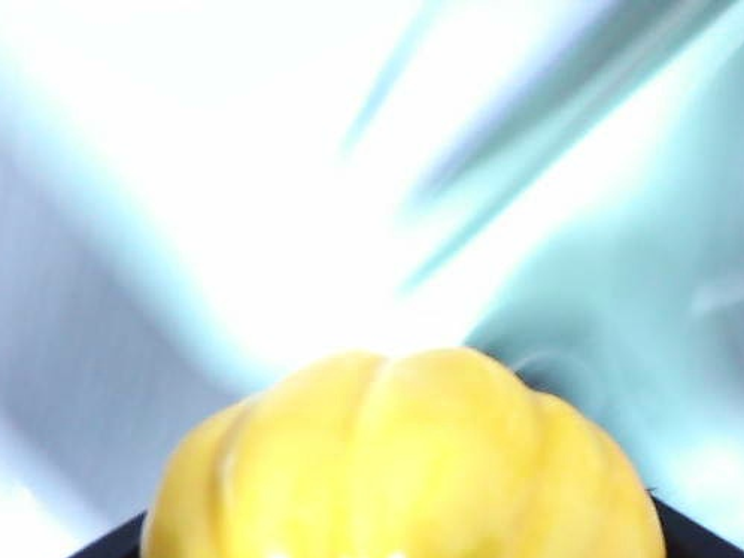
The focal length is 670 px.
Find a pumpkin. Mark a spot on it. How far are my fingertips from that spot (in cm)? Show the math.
Where the fingertips would meet: at (411, 517), depth ~ 12.3 cm
Pumpkin: at (415, 546), depth ~ 7.9 cm
Ahead = object depth - fingertip depth = 7.9 - 12.3 = -4.4 cm
Right of the fingertips ~ 0.0 cm
Down from the fingertips ~ -0.7 cm
Total distance = sqrt(ahead**2 + right**2 + down**2) = sqrt((-4.4)**2 + 0.0**2 + (-0.7)**2) = 4.5 cm
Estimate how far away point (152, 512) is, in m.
0.098
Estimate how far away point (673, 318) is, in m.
0.200
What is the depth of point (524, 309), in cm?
20.9
